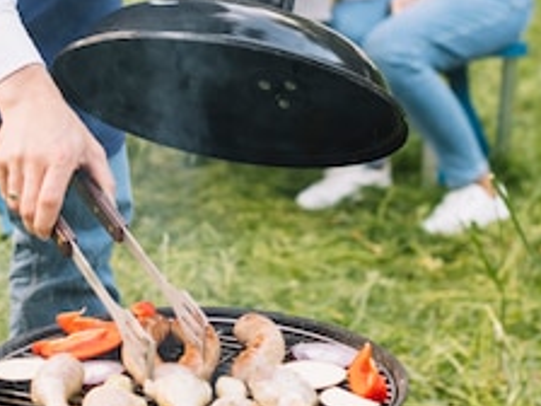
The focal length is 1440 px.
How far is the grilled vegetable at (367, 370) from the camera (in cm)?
201.6
